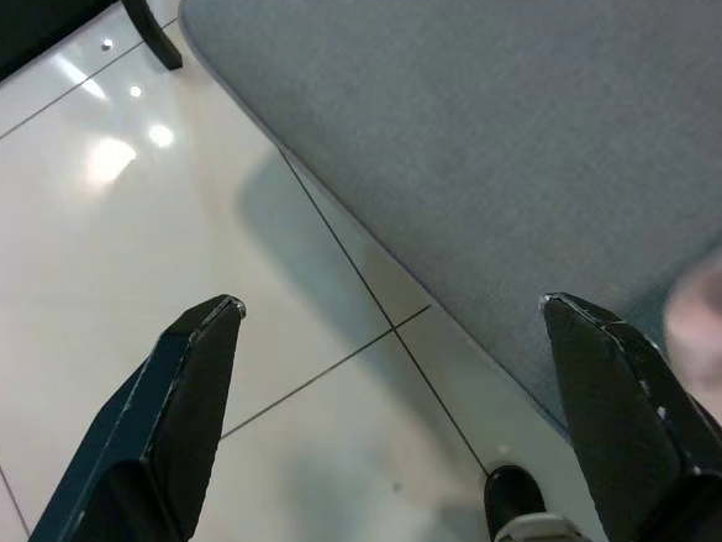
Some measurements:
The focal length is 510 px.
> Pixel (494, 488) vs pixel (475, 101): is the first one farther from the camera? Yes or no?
Yes
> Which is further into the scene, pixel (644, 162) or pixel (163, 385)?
Pixel (644, 162)
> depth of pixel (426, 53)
Approximately 29.6 centimeters
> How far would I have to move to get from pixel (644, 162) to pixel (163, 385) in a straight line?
Approximately 27.3 centimeters
